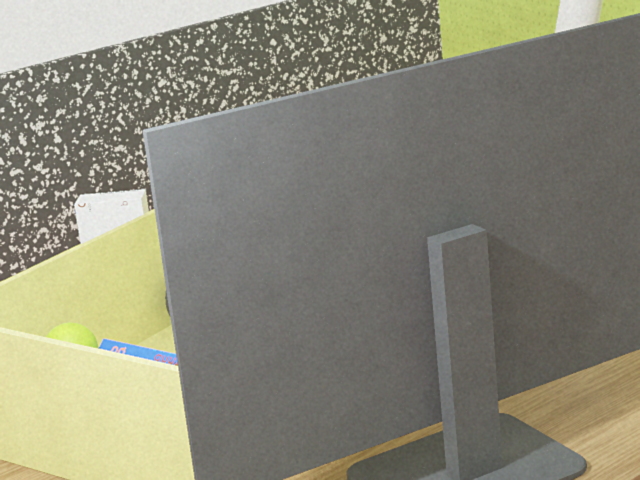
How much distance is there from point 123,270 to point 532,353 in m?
0.624

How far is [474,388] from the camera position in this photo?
1.508m

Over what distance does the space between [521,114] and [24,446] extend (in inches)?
26.90

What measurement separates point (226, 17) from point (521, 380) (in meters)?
1.192

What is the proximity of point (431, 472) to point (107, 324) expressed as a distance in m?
0.565

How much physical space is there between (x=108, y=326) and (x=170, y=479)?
0.433 m

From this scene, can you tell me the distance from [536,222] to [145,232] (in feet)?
2.110

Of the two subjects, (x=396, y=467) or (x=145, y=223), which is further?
(x=145, y=223)

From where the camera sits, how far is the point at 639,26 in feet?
5.024

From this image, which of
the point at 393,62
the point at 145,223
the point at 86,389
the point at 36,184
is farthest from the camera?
the point at 393,62

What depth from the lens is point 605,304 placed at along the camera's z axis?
5.268ft

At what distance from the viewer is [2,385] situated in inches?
65.44

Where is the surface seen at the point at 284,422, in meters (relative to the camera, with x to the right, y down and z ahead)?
(-0.035, 0.179, 1.433)

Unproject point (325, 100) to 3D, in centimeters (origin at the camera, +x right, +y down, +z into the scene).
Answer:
(0.5, -13.1, 136.5)

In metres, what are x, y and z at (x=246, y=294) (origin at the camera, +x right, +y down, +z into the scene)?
(-0.069, 0.051, 1.375)

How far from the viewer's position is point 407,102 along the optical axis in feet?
4.630

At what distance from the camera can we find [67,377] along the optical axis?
5.211ft

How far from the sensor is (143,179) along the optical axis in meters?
2.509

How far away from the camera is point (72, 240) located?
2.439 meters

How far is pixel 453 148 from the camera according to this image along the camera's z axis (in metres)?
1.452

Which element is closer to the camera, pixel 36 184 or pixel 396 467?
pixel 396 467

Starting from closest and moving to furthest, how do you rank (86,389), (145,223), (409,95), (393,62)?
(409,95)
(86,389)
(145,223)
(393,62)

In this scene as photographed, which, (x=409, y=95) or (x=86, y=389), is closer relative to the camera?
(x=409, y=95)
